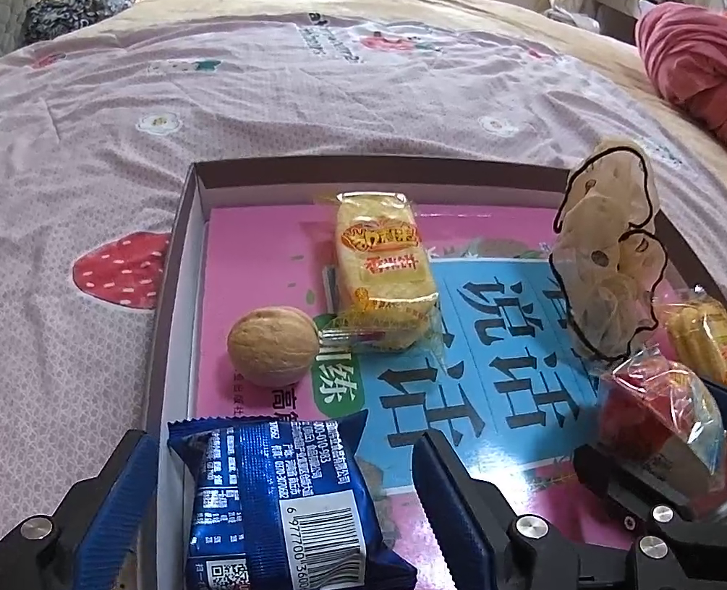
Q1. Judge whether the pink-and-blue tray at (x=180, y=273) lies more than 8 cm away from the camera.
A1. Yep

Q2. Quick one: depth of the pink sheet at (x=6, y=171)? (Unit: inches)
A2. 9.7 in

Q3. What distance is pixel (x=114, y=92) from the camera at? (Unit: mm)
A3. 335 mm

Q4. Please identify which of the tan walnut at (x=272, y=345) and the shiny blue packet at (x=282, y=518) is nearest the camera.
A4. The shiny blue packet

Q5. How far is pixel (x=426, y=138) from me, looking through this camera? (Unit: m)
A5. 0.321 m

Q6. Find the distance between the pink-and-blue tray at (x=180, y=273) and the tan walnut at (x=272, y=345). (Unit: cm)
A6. 5.6 cm

